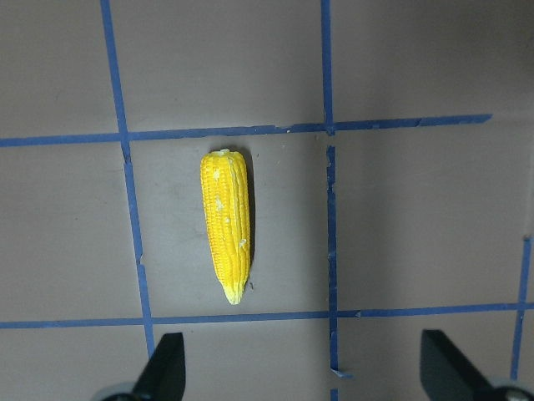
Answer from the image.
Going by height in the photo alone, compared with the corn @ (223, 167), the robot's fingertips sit lower.
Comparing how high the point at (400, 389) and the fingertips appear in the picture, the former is lower.
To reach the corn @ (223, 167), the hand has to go left.
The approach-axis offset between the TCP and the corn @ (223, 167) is 26 centimetres.
